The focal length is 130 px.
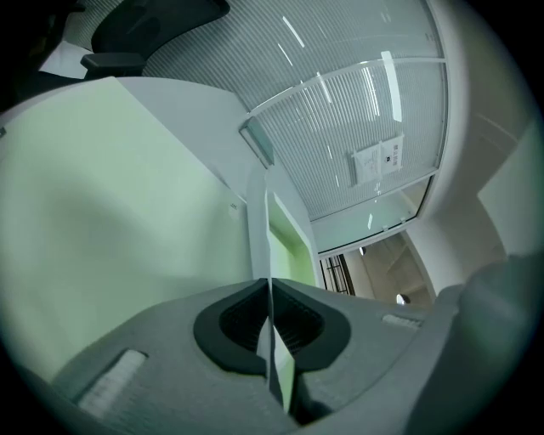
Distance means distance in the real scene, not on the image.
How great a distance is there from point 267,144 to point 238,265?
51.1 centimetres

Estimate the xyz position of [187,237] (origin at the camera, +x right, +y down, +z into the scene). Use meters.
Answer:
(-0.085, 0.022, 0.118)

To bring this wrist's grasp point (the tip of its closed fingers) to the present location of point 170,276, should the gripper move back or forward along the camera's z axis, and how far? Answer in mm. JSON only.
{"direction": "back", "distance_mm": 22}

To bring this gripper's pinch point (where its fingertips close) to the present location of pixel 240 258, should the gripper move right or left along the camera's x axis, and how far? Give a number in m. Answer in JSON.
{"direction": "left", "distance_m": 0.050}

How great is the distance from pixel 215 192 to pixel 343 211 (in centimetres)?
134.0

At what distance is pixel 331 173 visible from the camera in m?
0.921

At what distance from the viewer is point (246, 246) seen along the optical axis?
201 millimetres

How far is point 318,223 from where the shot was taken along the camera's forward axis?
1.355 meters

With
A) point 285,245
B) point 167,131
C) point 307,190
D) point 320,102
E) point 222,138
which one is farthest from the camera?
point 307,190

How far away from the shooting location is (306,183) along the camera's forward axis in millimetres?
993

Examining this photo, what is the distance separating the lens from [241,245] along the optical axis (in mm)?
191

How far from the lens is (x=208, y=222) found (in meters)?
0.151

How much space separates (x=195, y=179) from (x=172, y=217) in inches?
2.60

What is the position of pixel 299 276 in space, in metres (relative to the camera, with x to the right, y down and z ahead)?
(0.076, 0.156, 0.308)

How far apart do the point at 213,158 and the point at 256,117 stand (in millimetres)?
638

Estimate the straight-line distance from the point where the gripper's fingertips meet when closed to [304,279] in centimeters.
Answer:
22.5

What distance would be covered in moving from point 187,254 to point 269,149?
20.57 inches

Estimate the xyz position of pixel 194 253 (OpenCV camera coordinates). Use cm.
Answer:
(-7.8, 3.9, 11.8)

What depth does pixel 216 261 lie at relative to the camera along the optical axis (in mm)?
139

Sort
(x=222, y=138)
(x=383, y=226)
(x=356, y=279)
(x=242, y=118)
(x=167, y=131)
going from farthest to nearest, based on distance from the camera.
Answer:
(x=356, y=279) → (x=383, y=226) → (x=242, y=118) → (x=222, y=138) → (x=167, y=131)

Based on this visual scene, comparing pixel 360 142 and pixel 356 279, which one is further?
pixel 356 279

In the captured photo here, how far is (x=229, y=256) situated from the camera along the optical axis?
0.161 metres

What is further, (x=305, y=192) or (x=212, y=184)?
(x=305, y=192)

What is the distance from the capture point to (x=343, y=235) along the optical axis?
166.2 cm

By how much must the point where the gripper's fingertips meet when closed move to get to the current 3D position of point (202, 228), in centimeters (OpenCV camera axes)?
(-8.7, -3.8, 3.0)

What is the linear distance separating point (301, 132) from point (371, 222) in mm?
1513
